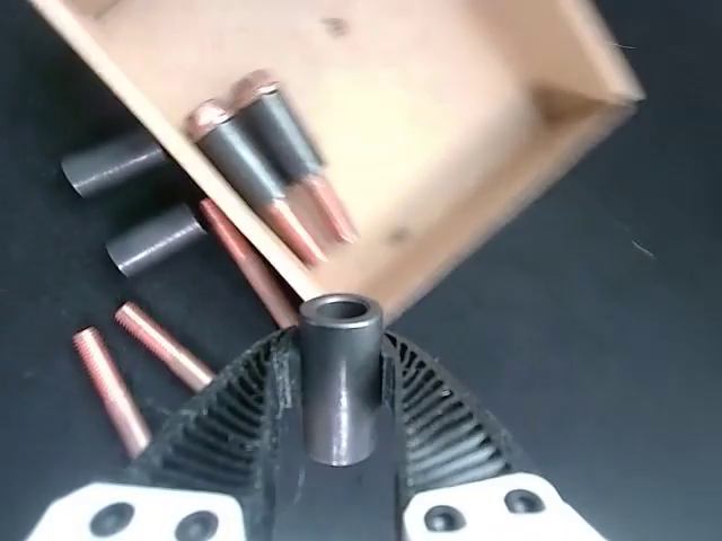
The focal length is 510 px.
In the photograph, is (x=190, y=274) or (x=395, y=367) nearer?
(x=395, y=367)

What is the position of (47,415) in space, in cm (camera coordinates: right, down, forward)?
(-13.6, 6.8, 22.8)

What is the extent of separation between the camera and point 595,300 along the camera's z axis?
0.966 feet

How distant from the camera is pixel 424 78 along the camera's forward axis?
0.254 metres

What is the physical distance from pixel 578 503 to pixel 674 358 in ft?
0.344

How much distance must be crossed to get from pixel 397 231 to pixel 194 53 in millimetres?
124

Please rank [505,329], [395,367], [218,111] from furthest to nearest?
[505,329] > [218,111] > [395,367]

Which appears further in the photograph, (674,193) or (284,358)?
(674,193)

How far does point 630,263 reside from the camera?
11.74 inches

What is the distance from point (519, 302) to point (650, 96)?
14.0 centimetres

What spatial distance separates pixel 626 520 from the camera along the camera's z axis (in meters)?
0.314

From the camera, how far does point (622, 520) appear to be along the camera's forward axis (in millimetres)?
314

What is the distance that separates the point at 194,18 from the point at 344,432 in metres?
0.190

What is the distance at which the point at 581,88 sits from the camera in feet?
0.813

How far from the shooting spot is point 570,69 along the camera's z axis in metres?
0.244

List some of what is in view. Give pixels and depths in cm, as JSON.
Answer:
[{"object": "upright dark sleeve", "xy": [342, 396], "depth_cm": 12.0}]

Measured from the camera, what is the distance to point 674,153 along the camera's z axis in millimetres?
299

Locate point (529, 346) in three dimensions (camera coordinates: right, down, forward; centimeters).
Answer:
(9.8, 4.7, 28.6)
